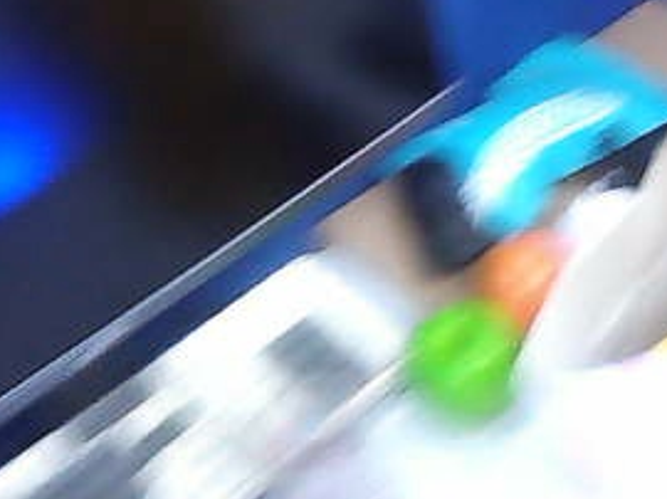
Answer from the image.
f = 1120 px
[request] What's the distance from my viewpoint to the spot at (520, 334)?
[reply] approx. 80.0 cm
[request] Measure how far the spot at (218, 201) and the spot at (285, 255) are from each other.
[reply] approx. 24.4 cm
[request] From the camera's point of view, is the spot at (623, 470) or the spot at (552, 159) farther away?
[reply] the spot at (552, 159)
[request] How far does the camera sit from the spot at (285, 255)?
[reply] approx. 94.3 cm
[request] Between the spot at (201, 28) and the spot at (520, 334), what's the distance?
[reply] approx. 32.5 cm
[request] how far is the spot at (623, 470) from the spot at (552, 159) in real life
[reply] approx. 41.0 cm
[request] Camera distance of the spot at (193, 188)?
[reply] approx. 68.5 cm
